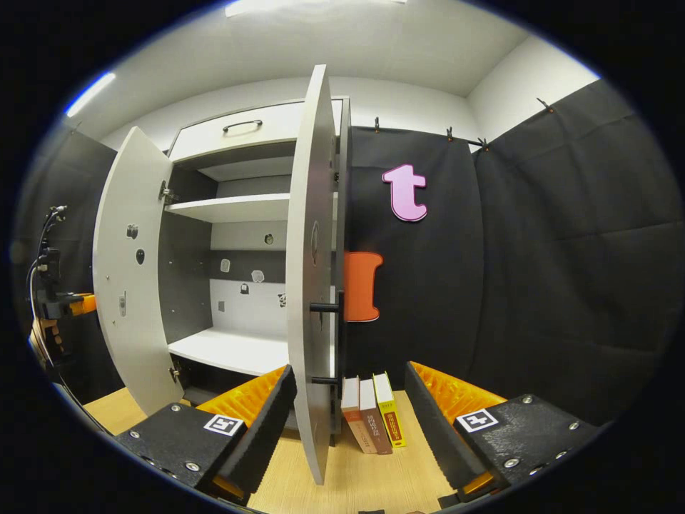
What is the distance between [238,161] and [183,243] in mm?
149

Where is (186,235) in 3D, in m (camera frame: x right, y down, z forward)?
(-0.224, -0.036, 0.272)

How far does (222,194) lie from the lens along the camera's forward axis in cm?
33.8

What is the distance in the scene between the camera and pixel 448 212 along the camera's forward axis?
0.401 m

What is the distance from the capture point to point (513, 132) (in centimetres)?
29.5

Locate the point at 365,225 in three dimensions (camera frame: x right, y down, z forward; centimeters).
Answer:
(4.1, -6.3, 40.1)

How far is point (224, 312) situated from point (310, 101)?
14.00 inches

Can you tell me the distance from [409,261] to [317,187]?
0.323 metres

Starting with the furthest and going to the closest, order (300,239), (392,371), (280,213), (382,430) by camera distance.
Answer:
(392,371)
(280,213)
(382,430)
(300,239)

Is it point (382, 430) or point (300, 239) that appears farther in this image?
point (382, 430)

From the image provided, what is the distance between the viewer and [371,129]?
427mm

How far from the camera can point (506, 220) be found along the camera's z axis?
0.344 meters

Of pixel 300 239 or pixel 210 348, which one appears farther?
pixel 210 348

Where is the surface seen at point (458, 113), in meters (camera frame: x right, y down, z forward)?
(0.438, -0.627, 0.625)

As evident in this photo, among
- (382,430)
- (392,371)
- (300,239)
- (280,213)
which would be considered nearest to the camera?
(300,239)

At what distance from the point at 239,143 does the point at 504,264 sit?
1.523 feet

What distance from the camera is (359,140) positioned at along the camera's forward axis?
41.9cm

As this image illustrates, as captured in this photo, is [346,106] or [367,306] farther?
[367,306]

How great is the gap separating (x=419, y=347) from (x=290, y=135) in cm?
42.8

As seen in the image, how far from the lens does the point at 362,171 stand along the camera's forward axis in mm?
406

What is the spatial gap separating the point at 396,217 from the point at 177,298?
38.8 centimetres

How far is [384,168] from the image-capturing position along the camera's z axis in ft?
1.338

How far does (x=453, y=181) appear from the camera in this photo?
40.6 centimetres
